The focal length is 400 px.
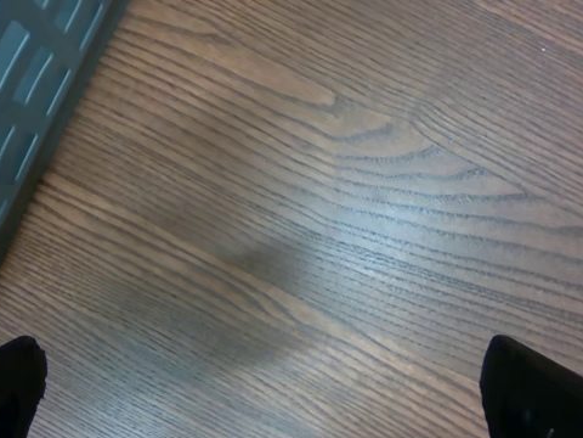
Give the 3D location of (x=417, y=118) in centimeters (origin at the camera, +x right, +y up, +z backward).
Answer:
(7.7, 6.2, -25.0)

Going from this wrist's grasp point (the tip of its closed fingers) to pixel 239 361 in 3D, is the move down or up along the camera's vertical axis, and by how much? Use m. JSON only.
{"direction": "down", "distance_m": 0.053}

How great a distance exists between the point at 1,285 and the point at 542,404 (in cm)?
27.1

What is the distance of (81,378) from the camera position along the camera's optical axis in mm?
231

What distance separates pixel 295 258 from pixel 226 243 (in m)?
0.04

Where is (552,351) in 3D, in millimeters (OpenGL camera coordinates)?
(161, -82, -257)

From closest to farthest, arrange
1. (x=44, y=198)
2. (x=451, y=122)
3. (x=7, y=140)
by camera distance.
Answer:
(x=7, y=140) → (x=44, y=198) → (x=451, y=122)

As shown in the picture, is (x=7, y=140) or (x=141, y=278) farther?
(x=141, y=278)

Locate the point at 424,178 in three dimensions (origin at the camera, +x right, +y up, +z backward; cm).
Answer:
(8.1, 2.5, -25.0)

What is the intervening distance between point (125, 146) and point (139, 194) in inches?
1.19

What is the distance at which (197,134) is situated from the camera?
0.24 m

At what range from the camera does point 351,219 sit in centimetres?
24.6

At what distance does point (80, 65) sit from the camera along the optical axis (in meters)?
0.20

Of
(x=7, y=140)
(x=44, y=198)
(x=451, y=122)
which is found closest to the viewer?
(x=7, y=140)

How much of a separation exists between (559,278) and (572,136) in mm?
88

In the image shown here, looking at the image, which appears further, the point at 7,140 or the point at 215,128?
the point at 215,128

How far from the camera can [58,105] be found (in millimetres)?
192

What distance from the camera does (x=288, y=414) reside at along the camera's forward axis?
0.24 meters

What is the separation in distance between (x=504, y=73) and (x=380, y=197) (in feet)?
0.36

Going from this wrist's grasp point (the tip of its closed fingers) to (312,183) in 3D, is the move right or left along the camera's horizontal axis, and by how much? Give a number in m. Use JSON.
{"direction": "right", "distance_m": 0.022}

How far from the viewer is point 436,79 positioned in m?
0.25

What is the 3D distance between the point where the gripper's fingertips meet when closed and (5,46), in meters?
0.14

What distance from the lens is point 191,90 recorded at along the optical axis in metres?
0.24

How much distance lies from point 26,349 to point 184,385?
0.17m

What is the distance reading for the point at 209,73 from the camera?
23.8 cm

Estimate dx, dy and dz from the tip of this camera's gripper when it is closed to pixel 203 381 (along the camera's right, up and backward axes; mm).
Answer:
(-45, -66, -143)
